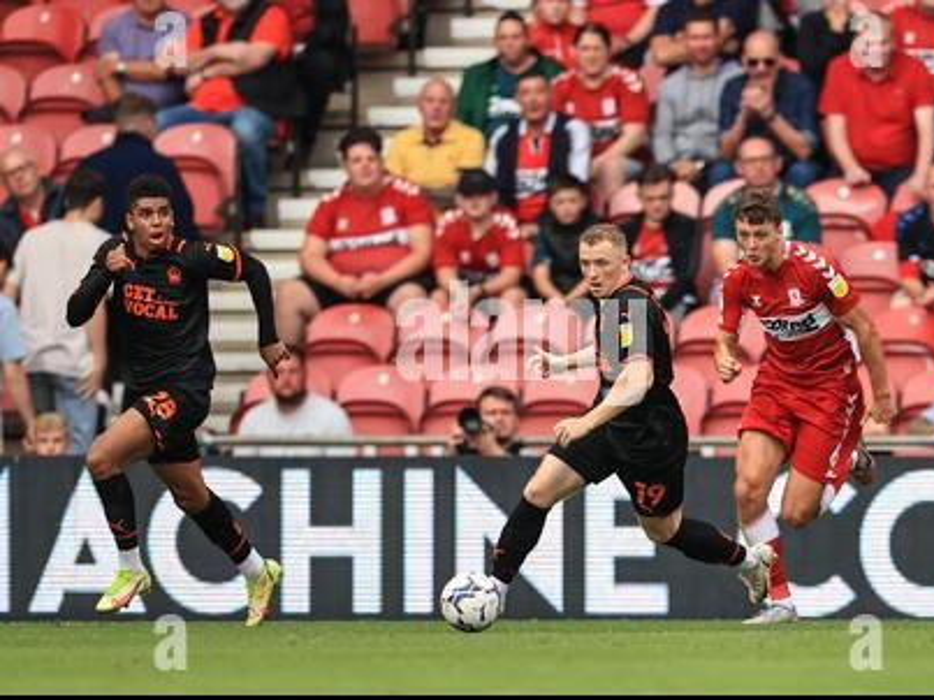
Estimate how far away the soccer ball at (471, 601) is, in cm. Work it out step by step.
Edges: (439, 601), (503, 601)
Actual span ~ 30.7 cm
Apparent span = 503 - 439 = 64 px
Focal length ~ 3080 px
Depth = focal length * actual span / apparent span = 3080 * 30.7 / 64 = 1477.4 cm
